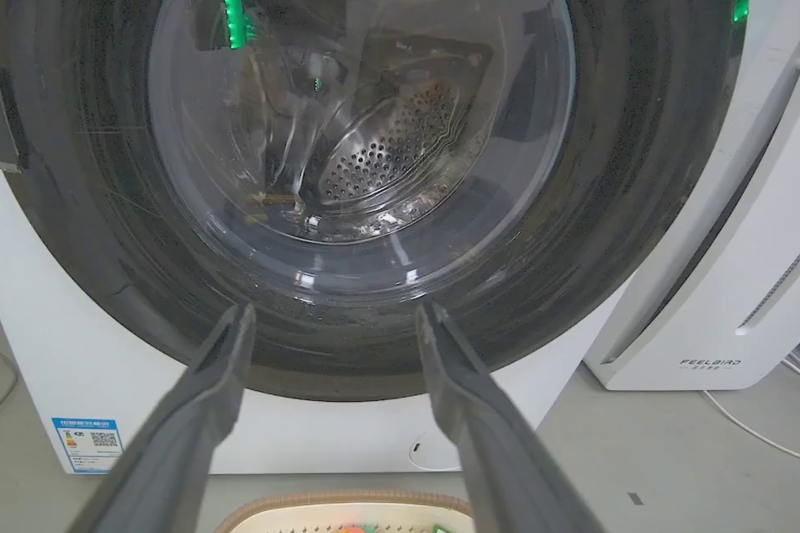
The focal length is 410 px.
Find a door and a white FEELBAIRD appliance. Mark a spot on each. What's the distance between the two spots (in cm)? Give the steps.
Door: at (86, 252), depth: about 30.4 cm
White FEELBAIRD appliance: at (760, 252), depth: about 59.7 cm
Difference in the image plane: about 83.3 cm
Depth difference = 59.7 - 30.4 = 29.3 cm
Distance = sqrt(difference in the image plane^2 + depth difference^2) = sqrt(83.3^2 + 29.3^2) = 88.3 cm
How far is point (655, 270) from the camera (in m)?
0.690
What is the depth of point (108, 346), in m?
0.396
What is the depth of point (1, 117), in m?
0.237
